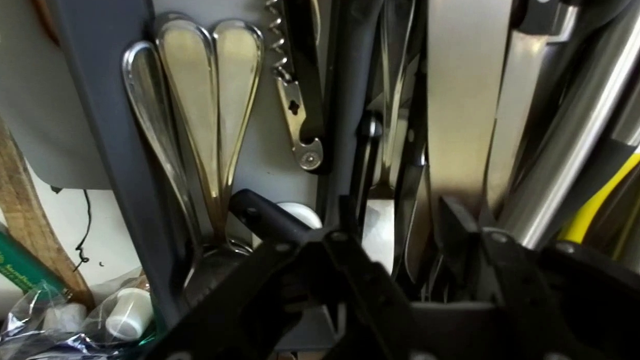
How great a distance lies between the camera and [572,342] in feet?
0.24

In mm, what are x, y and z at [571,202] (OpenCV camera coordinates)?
(143, 13, 214)

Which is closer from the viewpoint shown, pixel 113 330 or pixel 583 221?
pixel 583 221

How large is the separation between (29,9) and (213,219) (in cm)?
13.5

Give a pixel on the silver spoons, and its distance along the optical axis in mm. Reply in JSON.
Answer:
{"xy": [198, 106], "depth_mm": 195}

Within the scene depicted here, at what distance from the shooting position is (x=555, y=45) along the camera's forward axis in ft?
0.61

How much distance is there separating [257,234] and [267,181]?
34 millimetres

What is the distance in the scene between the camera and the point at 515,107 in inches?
7.57

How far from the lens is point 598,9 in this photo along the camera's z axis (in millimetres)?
168

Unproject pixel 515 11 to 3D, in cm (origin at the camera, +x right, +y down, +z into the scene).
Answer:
(8.7, -7.6, 16.9)

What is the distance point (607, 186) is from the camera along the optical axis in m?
0.23

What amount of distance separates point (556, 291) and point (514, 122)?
0.11 meters

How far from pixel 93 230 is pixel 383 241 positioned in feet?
0.67

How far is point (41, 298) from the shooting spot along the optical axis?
0.907ft

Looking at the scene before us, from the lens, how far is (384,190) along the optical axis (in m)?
0.23

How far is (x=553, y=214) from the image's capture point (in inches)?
8.19

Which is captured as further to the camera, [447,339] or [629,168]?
[629,168]
